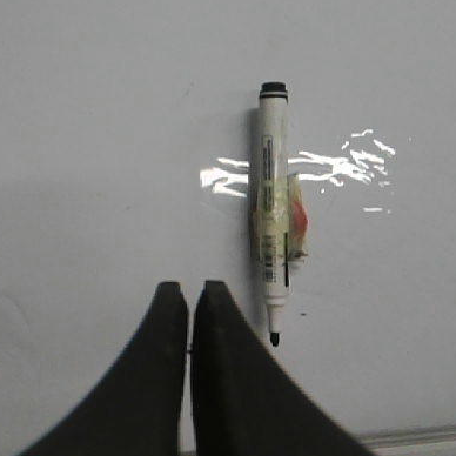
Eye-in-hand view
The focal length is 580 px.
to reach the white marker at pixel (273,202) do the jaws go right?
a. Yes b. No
a

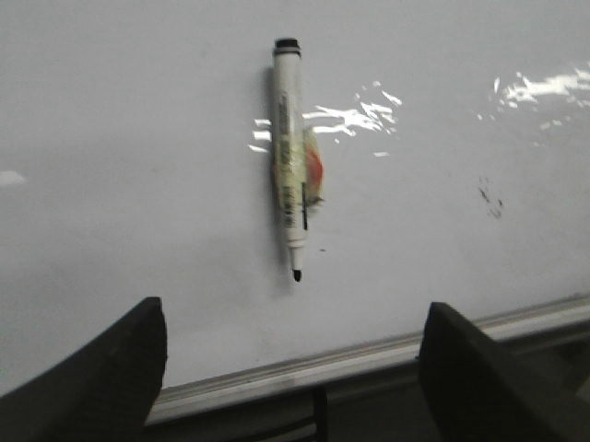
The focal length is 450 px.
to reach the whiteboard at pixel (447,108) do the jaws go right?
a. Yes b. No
a

